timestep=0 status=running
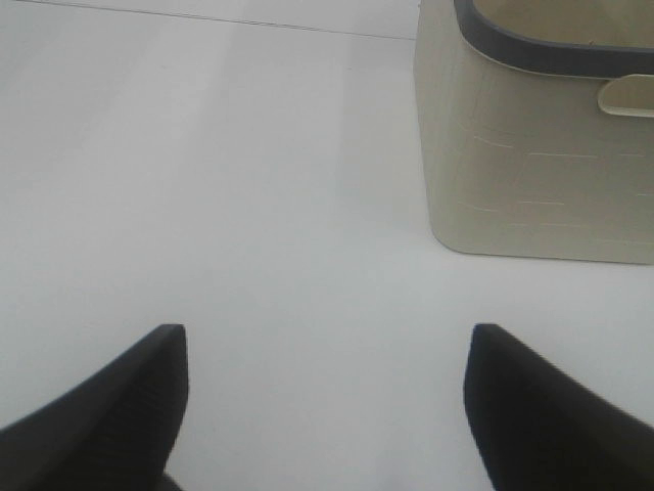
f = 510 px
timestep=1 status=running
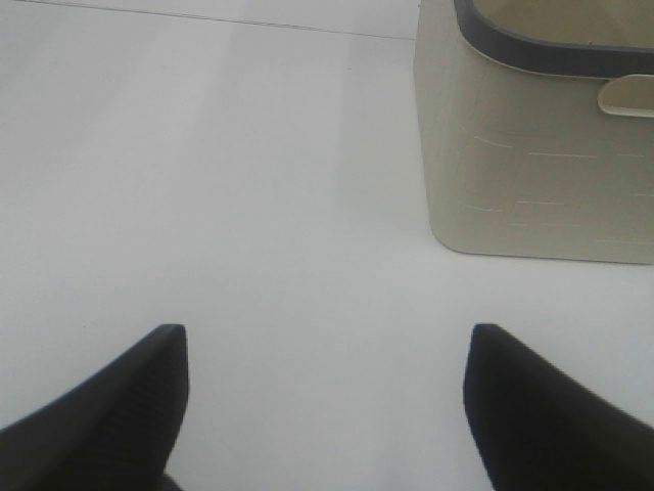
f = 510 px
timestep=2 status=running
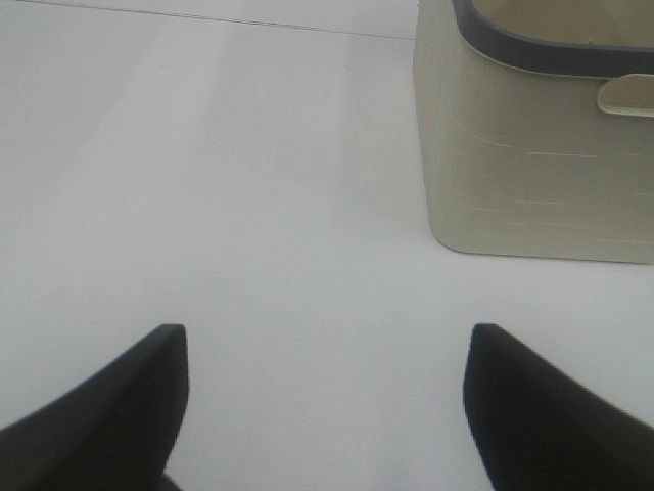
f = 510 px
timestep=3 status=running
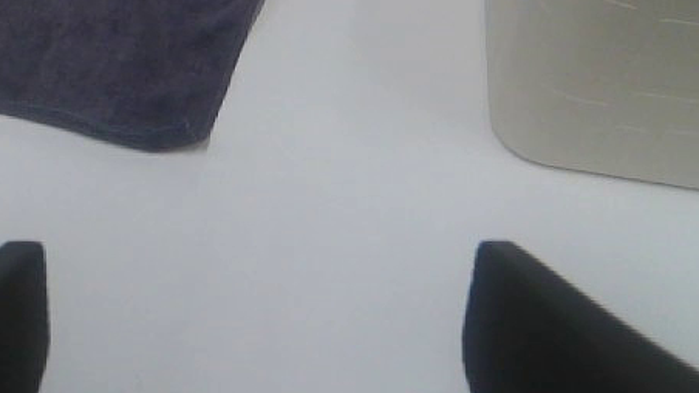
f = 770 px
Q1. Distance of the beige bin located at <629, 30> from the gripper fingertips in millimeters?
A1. Approx. 286 mm

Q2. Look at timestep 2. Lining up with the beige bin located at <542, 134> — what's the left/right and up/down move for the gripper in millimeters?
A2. Right 144 mm, then up 9 mm

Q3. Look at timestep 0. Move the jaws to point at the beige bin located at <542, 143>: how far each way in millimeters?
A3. Right 147 mm, then up 3 mm

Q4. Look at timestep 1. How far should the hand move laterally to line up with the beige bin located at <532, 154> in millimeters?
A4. Right 145 mm

